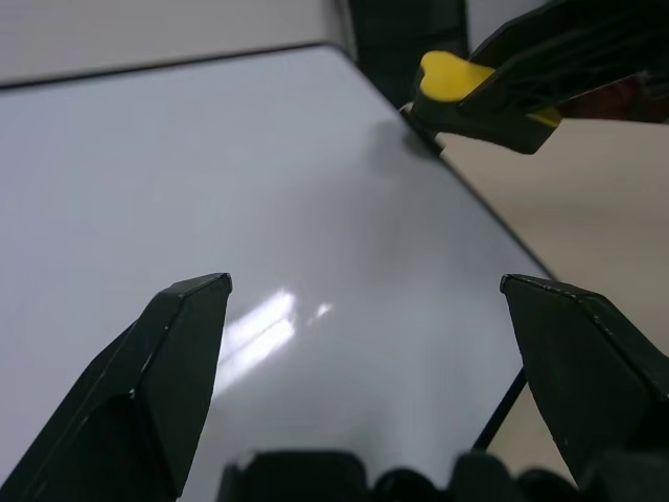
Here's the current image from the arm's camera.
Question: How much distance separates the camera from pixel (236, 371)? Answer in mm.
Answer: 126 mm

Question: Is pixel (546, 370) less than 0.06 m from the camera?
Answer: No

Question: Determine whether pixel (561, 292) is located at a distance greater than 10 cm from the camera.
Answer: No

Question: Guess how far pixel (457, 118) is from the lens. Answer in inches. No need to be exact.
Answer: 7 in

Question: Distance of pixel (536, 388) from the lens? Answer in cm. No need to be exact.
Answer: 9 cm

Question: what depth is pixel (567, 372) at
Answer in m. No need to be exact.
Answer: 0.08 m

